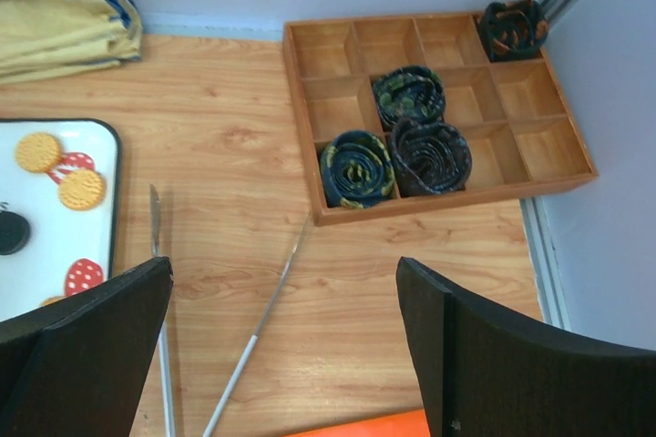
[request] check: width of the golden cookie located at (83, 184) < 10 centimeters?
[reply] Yes.
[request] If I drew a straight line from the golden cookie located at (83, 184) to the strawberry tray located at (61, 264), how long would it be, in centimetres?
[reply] The distance of the golden cookie located at (83, 184) from the strawberry tray located at (61, 264) is about 9.0 centimeters.
